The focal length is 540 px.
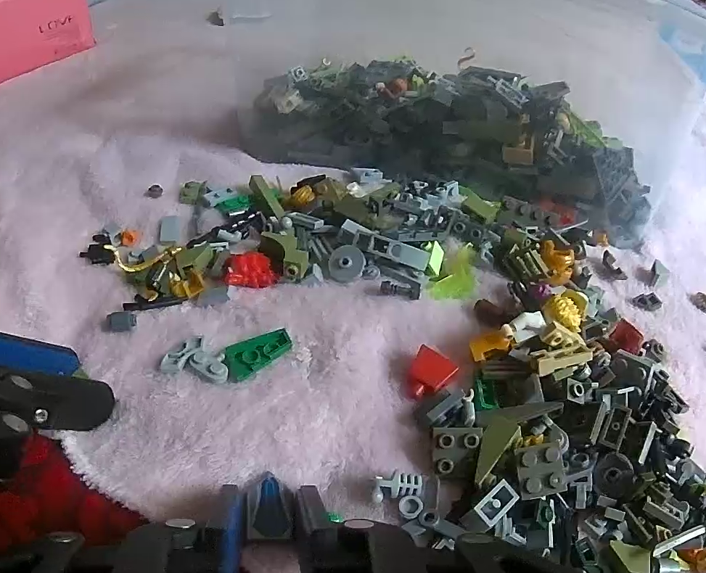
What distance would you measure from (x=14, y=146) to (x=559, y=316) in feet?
1.205

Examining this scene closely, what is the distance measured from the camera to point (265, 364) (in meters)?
0.193

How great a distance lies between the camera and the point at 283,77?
0.911 ft

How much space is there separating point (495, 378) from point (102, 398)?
0.452 feet

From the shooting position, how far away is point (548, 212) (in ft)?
0.903

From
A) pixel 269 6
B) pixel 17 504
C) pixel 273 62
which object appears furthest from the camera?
pixel 273 62

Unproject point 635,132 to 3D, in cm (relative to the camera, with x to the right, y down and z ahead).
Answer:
(14.3, -8.1, 23.9)

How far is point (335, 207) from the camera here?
0.817 feet

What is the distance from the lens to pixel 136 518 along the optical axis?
0.144m

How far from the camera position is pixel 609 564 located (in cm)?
14.0

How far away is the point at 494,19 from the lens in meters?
0.223

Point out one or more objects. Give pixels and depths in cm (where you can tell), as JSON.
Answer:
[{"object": "red brick", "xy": [434, 369], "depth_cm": 18.9}, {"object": "green wedge plate", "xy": [260, 353], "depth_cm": 19.5}, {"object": "clear plastic bin", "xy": [444, 34]}]

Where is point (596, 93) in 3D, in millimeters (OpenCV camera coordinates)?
(120, -97, 232)

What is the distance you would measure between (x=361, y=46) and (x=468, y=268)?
121 millimetres

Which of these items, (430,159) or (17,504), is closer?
(17,504)

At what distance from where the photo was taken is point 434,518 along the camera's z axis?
0.151 meters

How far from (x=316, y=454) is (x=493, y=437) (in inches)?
2.26

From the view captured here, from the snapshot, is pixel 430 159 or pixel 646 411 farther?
pixel 430 159
